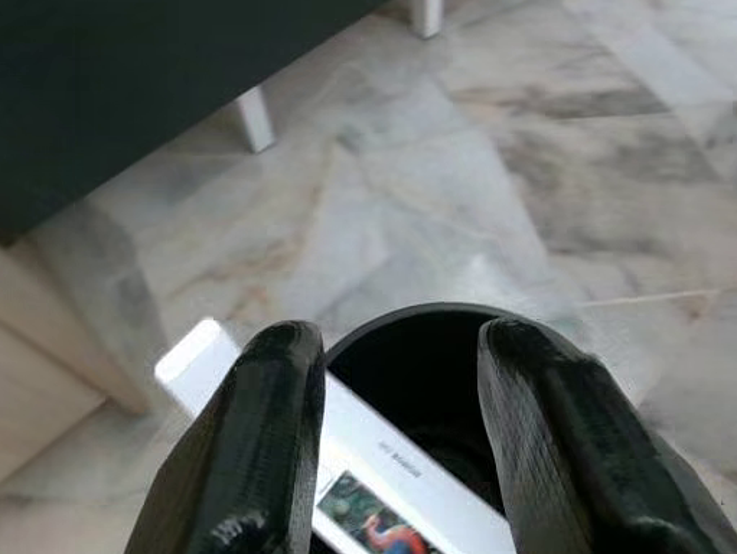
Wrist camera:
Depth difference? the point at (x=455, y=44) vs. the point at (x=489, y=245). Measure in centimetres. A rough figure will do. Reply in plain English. The point at (x=455, y=44) is farther by 21 cm.
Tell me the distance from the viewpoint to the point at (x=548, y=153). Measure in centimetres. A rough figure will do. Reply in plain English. It's about 98 cm away.
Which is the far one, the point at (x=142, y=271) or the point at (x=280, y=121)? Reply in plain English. The point at (x=280, y=121) is deeper.
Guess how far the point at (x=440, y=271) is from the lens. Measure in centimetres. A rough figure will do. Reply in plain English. That's 87 cm.
